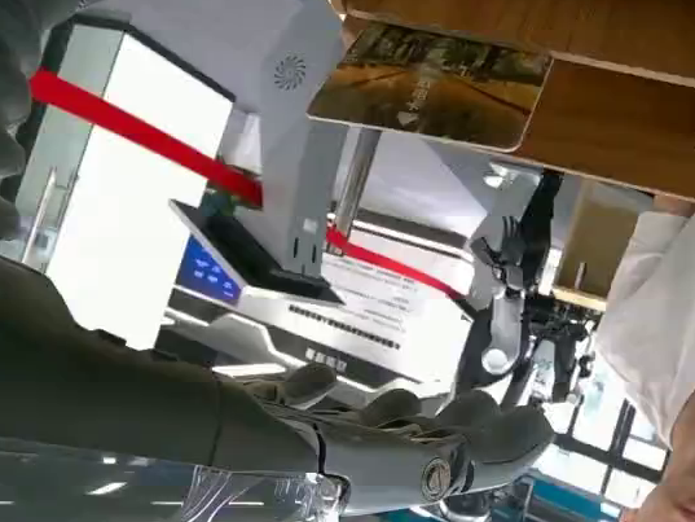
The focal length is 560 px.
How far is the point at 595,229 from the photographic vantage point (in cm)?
245.2

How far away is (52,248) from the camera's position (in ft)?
10.25

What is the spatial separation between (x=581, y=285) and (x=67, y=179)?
2.69 m

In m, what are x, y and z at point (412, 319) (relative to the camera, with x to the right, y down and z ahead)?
(0.878, 0.777, 7.453)

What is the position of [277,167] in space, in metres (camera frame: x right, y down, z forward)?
(-0.169, -0.231, 1.408)

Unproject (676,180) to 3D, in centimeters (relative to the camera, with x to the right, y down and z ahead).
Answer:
(9.2, -2.3, 14.9)

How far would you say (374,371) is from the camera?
7652 mm

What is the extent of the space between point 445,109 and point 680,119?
0.07m

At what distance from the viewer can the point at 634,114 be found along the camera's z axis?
0.16 metres

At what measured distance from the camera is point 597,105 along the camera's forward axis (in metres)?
0.16

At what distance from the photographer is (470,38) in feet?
0.48

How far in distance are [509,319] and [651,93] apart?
1.72 meters

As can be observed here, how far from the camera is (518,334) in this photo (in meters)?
1.79

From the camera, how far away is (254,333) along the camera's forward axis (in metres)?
8.55

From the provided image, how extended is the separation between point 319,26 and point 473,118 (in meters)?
1.39

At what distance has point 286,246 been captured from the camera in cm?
138.4

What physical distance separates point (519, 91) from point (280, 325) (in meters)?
8.38

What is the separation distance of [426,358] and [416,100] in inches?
290.43
